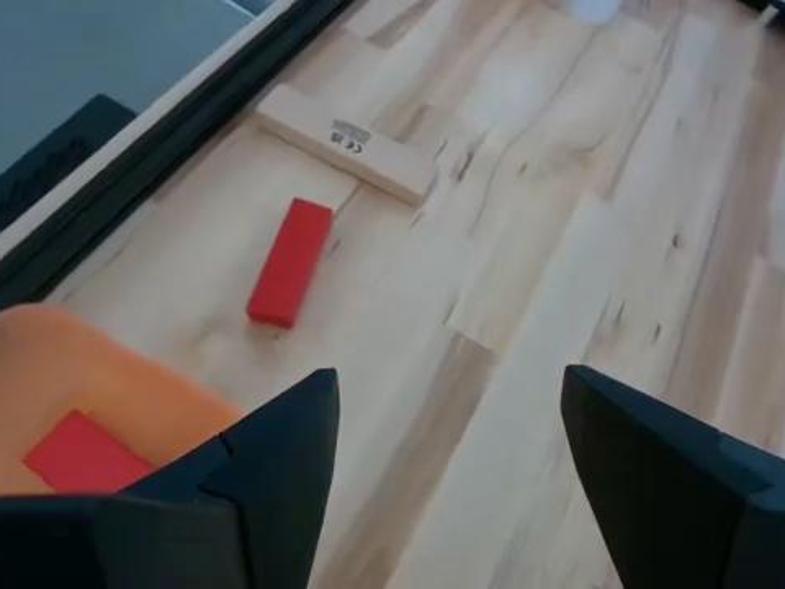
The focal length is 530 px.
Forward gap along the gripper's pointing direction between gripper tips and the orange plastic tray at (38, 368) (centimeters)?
11.1 centimeters
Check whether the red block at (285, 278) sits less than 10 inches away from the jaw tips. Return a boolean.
true
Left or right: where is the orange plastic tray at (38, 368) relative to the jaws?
left
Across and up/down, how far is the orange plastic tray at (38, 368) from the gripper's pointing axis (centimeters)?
17.1 centimeters left, 5.3 centimeters down
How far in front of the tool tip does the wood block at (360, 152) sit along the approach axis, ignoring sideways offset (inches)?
10.0 inches
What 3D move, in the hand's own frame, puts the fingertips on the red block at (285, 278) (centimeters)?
7.4 centimeters left, 3.3 centimeters down, 18.0 centimeters forward
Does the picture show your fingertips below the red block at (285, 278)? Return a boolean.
true
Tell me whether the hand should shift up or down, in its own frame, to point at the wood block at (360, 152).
up
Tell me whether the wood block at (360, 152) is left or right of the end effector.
left
